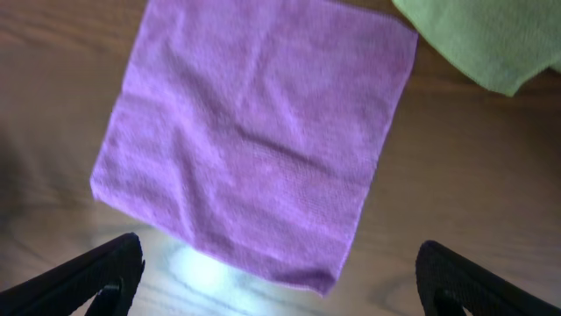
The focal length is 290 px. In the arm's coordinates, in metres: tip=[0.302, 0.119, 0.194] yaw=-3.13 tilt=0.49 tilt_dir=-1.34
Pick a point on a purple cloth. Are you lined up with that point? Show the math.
Purple cloth: pixel (266, 79)
Where the gripper would land: (300, 200)
Offset right in the picture ≈ -0.038 m
Offset up in the picture ≈ 0.127 m
Picture right, in the arm's axes = (cos(yaw), sin(yaw)) = (cos(-3.13), sin(-3.13)) = (-1.000, -0.012)
Picture up, in the arm's axes = (-sin(yaw), cos(yaw)) = (0.012, -1.000)
Move = offset right × picture right + offset up × picture up = -0.038 × (-1.000, -0.012) + 0.127 × (0.012, -1.000) = (0.040, -0.127) m
Target = tip + move = (0.302, 0.119) + (0.040, -0.127) = (0.342, -0.008) m
Length of the move = √(0.040² + (-0.127)²) = 0.133 m
Lined up (within 0.02 m)? 0.133 ≥ 0.02, so no
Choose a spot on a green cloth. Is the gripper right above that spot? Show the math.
Green cloth: pixel (495, 36)
Where the gripper would land: (300, 200)
Offset right in the picture ≈ 0.181 m
Offset up in the picture ≈ 0.156 m
Picture right, in the arm's axes = (cos(yaw), sin(yaw)) = (cos(-3.13), sin(-3.13)) = (-1.000, -0.012)
Picture up, in the arm's axes = (-sin(yaw), cos(yaw)) = (0.012, -1.000)
Move = offset right × picture right + offset up × picture up = 0.181 × (-1.000, -0.012) + 0.156 × (0.012, -1.000) = (-0.179, -0.158) m
Target = tip + move = (0.302, 0.119) + (-0.179, -0.158) = (0.123, -0.039) m
Length of the move = √((-0.179)² + (-0.158)²) = 0.239 m
Lined up (within 0.02 m)? 0.239 ≥ 0.02, so no
